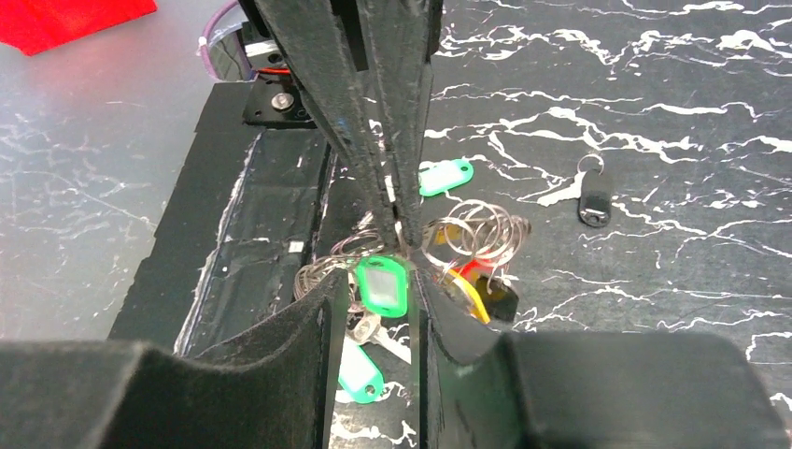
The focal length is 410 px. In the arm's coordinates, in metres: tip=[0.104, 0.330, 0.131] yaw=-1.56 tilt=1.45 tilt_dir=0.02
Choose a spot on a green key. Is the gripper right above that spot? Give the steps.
Green key: pixel (380, 271)
Spot straight below the gripper: (396, 360)
Error right in the image ≈ 0.001 m
Error up in the image ≈ 0.007 m
Image right, in the arm's axes = (cos(yaw), sin(yaw)) = (cos(-1.56), sin(-1.56)) = (0.011, -1.000)
Image up, in the arm's axes = (-sin(yaw), cos(yaw)) = (1.000, 0.011)
Move = error right · image right + error up · image up = 0.001 · (0.011, -1.000) + 0.007 · (1.000, 0.011) = (0.007, -0.001) m
Target = tip + move = (0.104, 0.330) + (0.007, -0.001) = (0.111, 0.329) m
Length of the move = √(0.007² + (-0.001)²) = 0.007 m
Lined up (within 0.02 m)? 0.007 < 0.02, so yes
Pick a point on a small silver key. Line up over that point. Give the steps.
Small silver key: pixel (367, 332)
Spot straight below the gripper: (396, 360)
Error right in the image ≈ -0.017 m
Error up in the image ≈ 0.016 m
Image right, in the arm's axes = (cos(yaw), sin(yaw)) = (cos(-1.56), sin(-1.56)) = (0.011, -1.000)
Image up, in the arm's axes = (-sin(yaw), cos(yaw)) = (1.000, 0.011)
Move = error right · image right + error up · image up = -0.017 · (0.011, -1.000) + 0.016 · (1.000, 0.011) = (0.016, 0.017) m
Target = tip + move = (0.104, 0.330) + (0.016, 0.017) = (0.120, 0.347) m
Length of the move = √(0.016² + 0.017²) = 0.023 m
Lined up before the move (within 0.02 m)? 0.023 ≥ 0.02, so no
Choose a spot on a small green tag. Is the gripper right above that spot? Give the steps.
Small green tag: pixel (449, 173)
Spot straight below the gripper: (396, 360)
Error right in the image ≈ 0.043 m
Error up in the image ≈ 0.137 m
Image right, in the arm's axes = (cos(yaw), sin(yaw)) = (cos(-1.56), sin(-1.56)) = (0.011, -1.000)
Image up, in the arm's axes = (-sin(yaw), cos(yaw)) = (1.000, 0.011)
Move = error right · image right + error up · image up = 0.043 · (0.011, -1.000) + 0.137 · (1.000, 0.011) = (0.137, -0.041) m
Target = tip + move = (0.104, 0.330) + (0.137, -0.041) = (0.241, 0.289) m
Length of the move = √(0.137² + (-0.041)²) = 0.143 m
Lined up (within 0.02 m)? 0.143 ≥ 0.02, so no
